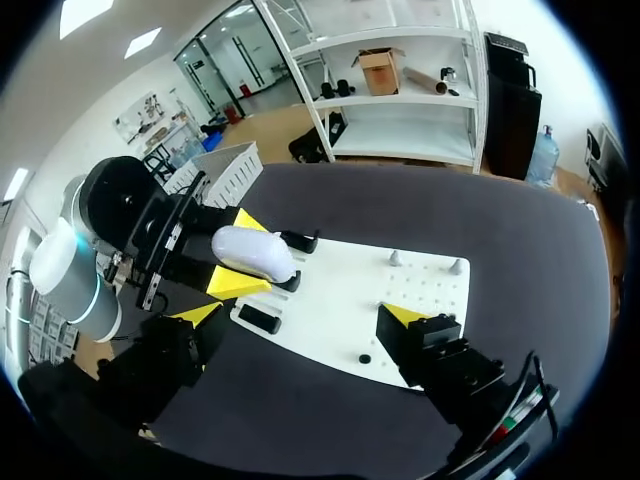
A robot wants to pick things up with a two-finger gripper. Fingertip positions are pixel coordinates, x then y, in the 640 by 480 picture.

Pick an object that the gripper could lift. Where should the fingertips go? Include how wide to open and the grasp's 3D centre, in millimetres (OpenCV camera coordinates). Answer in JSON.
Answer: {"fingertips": [[382, 264], [408, 259]], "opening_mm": 33, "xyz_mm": [106, 34, 237]}

